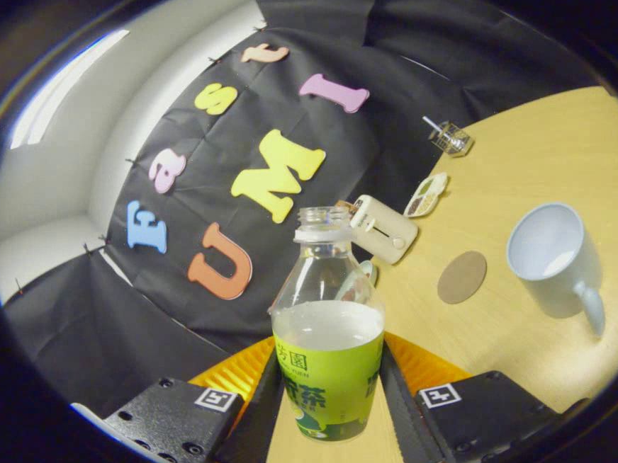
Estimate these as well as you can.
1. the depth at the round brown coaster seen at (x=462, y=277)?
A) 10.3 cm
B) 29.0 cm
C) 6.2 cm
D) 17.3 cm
B
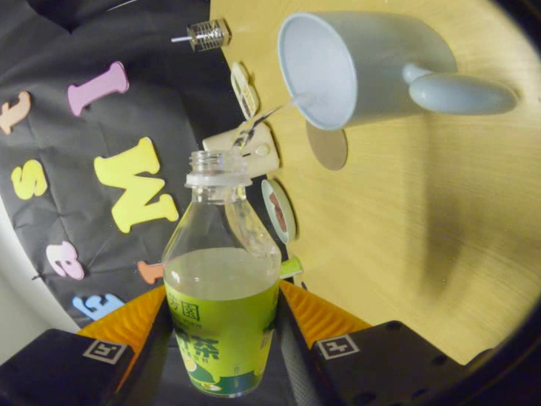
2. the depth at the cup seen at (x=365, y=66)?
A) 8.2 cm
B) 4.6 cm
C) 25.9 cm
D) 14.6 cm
A
